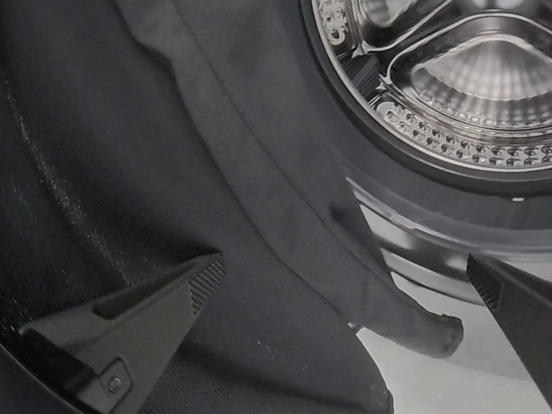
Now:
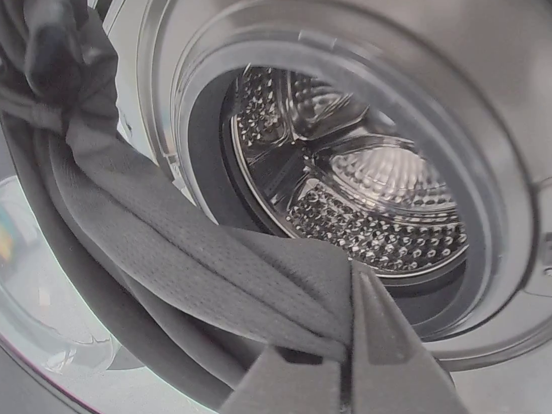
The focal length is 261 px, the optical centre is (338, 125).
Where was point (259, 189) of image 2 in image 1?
[344, 68]
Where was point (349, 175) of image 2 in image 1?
[438, 86]
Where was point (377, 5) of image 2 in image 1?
out of view
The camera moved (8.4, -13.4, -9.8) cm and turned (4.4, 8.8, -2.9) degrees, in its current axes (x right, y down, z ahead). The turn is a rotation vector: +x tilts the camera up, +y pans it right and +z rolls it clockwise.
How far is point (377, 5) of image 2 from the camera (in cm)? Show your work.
In image 1: out of view, so can't triangulate
Depth by eye ≈ 11.3 cm
